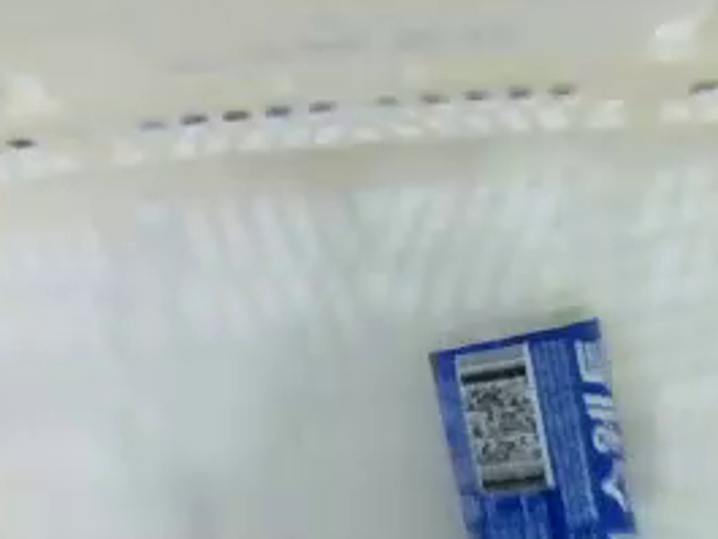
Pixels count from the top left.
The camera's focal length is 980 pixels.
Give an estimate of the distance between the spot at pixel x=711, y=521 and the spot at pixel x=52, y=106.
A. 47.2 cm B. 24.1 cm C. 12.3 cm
B.
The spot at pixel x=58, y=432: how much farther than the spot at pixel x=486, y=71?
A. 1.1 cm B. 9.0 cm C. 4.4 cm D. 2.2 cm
B.
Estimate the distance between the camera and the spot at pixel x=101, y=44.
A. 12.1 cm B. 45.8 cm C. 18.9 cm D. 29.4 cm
C.
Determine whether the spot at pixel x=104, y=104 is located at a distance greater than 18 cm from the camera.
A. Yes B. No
A.
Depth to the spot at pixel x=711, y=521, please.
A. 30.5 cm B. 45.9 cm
A.
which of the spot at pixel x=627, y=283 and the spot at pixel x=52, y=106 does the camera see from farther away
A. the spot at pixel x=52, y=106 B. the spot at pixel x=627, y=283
B.
